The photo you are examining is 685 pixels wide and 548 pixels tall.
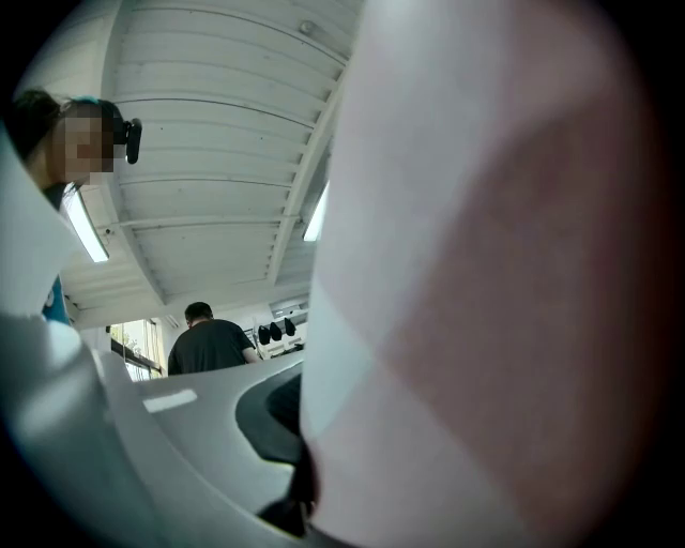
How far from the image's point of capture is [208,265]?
1969mm

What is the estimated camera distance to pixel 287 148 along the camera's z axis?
1385mm

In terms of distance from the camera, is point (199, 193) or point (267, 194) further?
point (267, 194)

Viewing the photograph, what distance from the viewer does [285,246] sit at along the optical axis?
2317 mm

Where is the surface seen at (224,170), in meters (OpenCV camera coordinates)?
(-1.143, -0.927, 1.216)

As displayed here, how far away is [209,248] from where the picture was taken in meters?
1.780

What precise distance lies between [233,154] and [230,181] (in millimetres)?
283

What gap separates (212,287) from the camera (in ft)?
7.676

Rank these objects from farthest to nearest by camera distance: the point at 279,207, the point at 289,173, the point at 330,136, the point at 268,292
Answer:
the point at 268,292
the point at 279,207
the point at 289,173
the point at 330,136

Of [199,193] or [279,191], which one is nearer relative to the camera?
[199,193]

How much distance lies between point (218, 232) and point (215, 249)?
1.004 feet

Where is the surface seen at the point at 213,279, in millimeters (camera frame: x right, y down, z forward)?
(-2114, 212, 2231)

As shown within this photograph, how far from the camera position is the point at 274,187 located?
5.507 ft

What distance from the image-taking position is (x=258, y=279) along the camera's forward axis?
2903 millimetres

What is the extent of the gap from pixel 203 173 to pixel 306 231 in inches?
52.13

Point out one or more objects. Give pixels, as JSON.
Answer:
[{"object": "cloth", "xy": [503, 268]}]

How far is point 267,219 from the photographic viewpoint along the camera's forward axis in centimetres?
197.9

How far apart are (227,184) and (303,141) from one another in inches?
35.22
